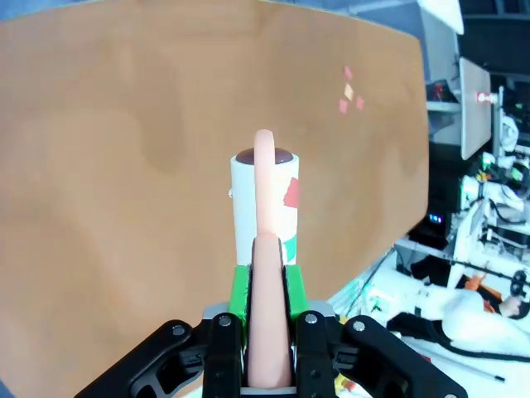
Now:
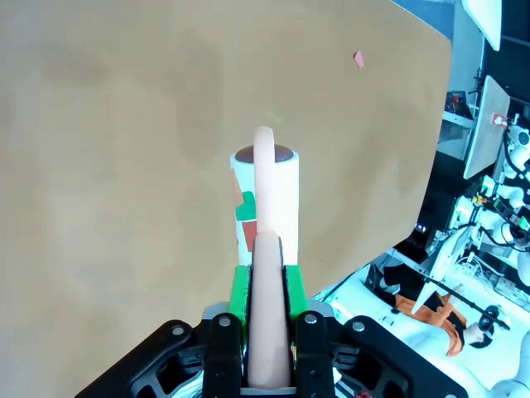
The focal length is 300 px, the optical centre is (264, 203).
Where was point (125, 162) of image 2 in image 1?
[202, 175]
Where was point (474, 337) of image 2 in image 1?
[509, 311]
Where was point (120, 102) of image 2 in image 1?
[194, 131]
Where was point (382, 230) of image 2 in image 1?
[398, 212]
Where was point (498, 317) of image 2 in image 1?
[527, 280]
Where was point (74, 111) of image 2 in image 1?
[162, 140]
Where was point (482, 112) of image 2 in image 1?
[464, 94]
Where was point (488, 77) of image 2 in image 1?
[462, 60]
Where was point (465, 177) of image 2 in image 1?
[464, 158]
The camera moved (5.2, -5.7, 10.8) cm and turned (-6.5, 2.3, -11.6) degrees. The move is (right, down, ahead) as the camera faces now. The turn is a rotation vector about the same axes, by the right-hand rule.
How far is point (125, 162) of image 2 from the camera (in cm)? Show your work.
In image 1: (202, 175)
Lens distortion: too large to triangulate
Estimated depth ≈ 26.9 cm
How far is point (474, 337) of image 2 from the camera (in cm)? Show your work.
In image 1: (509, 311)
Lens distortion: too large to triangulate
Estimated depth ≈ 183.0 cm
